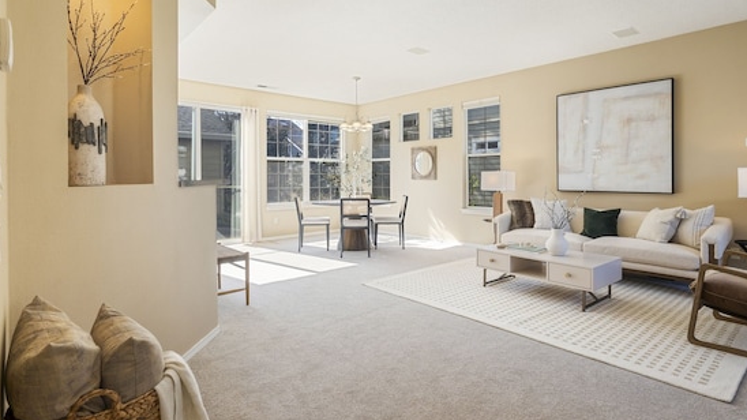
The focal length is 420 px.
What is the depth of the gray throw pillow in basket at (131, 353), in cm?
133.9
